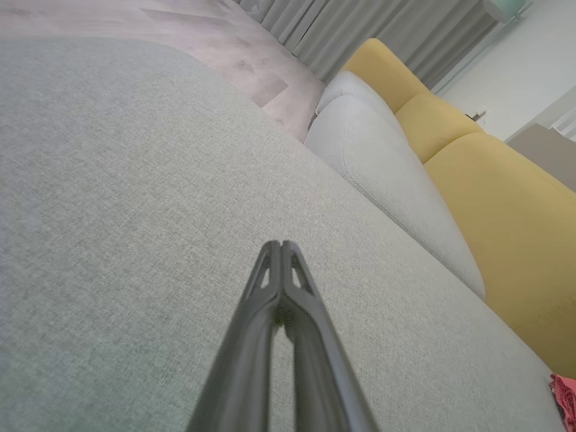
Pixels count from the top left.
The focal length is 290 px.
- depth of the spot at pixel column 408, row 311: 28.8cm
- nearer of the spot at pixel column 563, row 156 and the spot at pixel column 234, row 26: the spot at pixel column 563, row 156
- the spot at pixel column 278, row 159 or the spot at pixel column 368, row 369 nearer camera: the spot at pixel column 368, row 369
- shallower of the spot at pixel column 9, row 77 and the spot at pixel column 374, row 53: the spot at pixel column 9, row 77
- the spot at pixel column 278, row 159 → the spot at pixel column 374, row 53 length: 265.6cm
